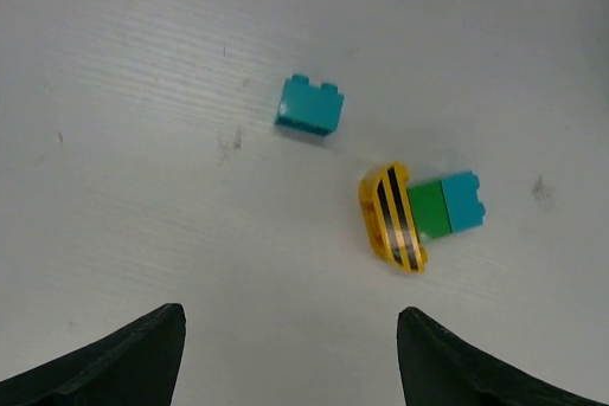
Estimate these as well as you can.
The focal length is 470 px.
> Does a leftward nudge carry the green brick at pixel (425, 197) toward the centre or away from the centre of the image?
toward the centre
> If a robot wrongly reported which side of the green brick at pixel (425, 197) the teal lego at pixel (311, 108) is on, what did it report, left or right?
right
